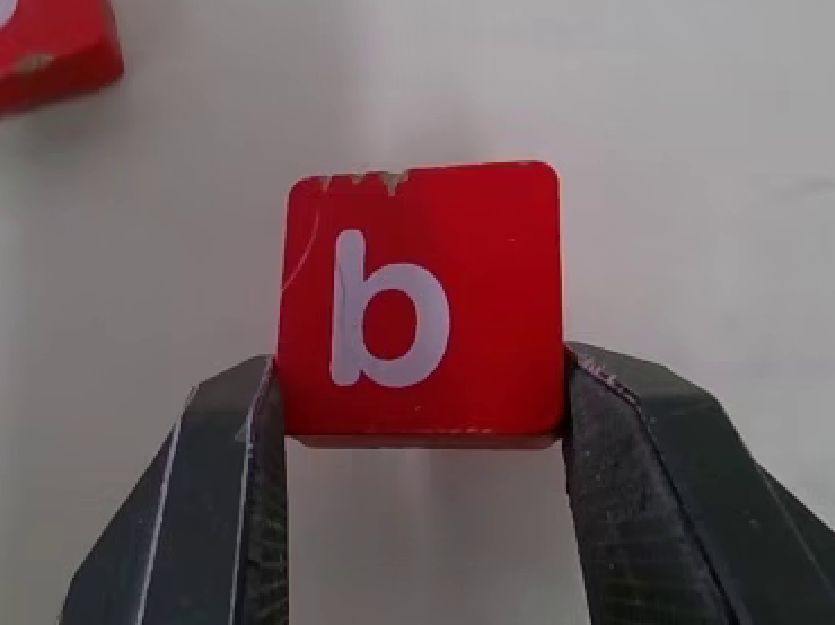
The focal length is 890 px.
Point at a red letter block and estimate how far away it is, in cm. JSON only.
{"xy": [423, 274], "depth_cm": 10.4}
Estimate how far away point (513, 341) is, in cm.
9.9
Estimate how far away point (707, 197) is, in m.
0.11
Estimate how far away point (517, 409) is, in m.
0.10
